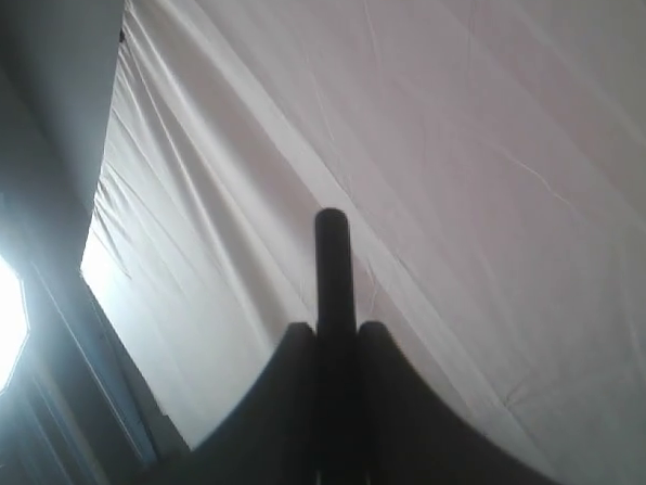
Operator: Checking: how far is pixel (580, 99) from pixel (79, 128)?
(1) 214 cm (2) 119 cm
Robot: (1)
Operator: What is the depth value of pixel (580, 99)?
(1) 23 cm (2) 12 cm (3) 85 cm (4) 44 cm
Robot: (4)
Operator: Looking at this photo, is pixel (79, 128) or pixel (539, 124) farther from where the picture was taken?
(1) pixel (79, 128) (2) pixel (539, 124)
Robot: (1)
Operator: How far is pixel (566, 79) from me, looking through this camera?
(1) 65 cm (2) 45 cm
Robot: (2)
